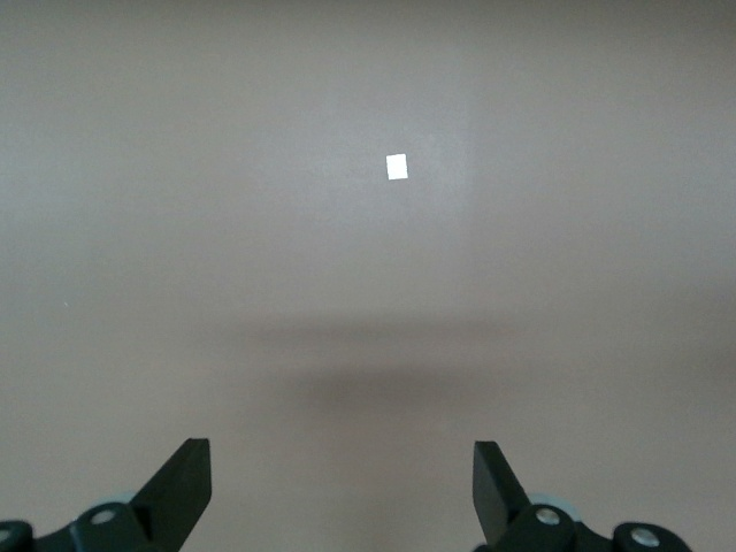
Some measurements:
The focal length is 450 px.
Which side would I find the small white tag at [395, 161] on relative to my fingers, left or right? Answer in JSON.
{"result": "right"}
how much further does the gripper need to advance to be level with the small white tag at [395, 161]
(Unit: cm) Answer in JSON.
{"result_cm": 40.9}
